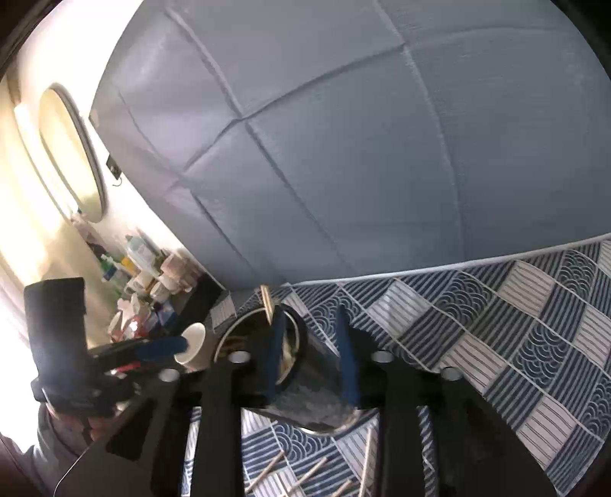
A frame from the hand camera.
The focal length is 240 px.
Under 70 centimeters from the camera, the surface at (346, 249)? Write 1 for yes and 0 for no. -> 1
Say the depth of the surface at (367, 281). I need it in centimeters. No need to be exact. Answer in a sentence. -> The surface at (367, 281) lies at roughly 40 centimeters from the camera.
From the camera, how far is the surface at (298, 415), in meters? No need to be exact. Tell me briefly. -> The surface at (298, 415) is at a depth of 0.18 meters.
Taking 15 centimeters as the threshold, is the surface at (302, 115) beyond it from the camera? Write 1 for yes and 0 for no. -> 1
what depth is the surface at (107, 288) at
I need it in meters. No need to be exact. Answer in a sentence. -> Measured from the camera, the surface at (107, 288) is 0.80 meters away.
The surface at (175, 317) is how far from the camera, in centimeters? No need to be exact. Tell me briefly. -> The surface at (175, 317) sits 53 centimeters from the camera.
